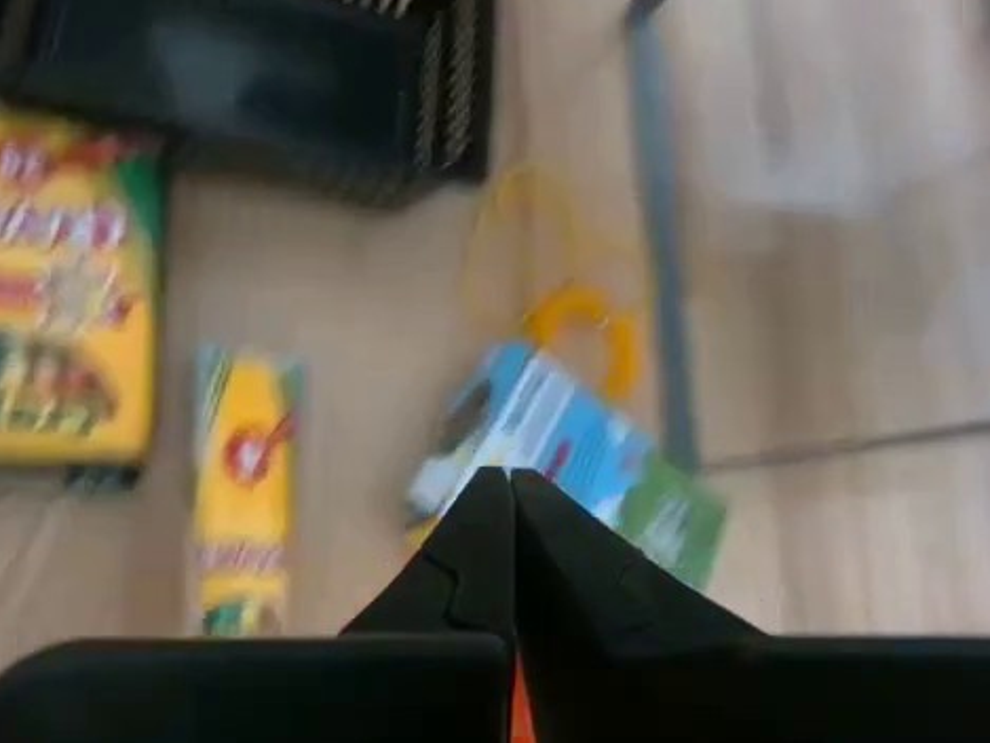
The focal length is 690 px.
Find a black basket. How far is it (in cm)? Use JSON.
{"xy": [317, 89], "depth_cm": 25.6}
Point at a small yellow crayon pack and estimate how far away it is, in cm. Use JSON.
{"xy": [252, 383], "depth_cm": 20.5}
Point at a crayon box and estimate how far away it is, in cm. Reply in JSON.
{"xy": [528, 423], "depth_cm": 22.6}
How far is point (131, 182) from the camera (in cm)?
20.5
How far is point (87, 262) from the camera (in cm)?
19.3
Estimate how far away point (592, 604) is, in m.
0.07
